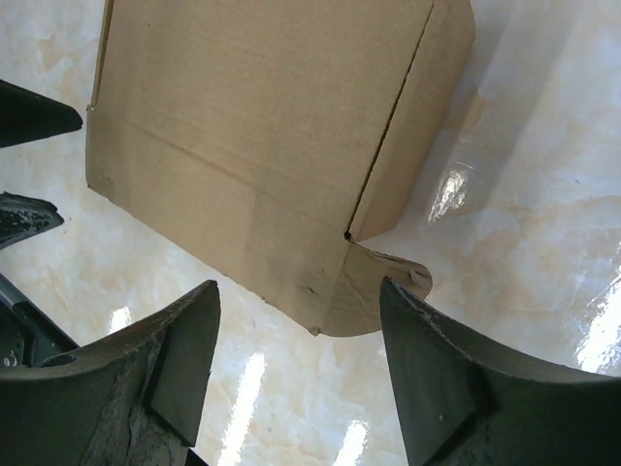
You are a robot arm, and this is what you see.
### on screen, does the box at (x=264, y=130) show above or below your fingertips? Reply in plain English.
The box at (x=264, y=130) appears above the fingertips in the shot.

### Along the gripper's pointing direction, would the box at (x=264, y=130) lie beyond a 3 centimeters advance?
yes

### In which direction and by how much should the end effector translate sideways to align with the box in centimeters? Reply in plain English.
Seen from the wrist camera, the box is offset from the fingertips by 1.6 centimeters left.

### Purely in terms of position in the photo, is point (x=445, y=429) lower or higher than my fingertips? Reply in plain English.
In the photo, point (x=445, y=429) appears lower than the fingertips.

